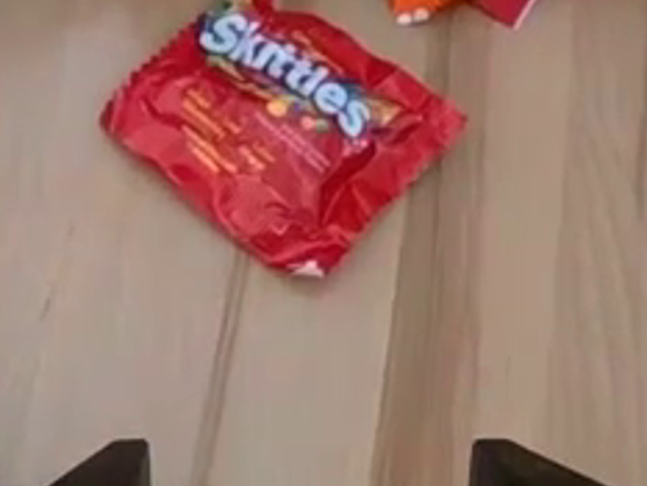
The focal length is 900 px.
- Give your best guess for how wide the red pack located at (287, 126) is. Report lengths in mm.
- 81 mm
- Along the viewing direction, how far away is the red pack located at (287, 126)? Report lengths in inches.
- 10 in
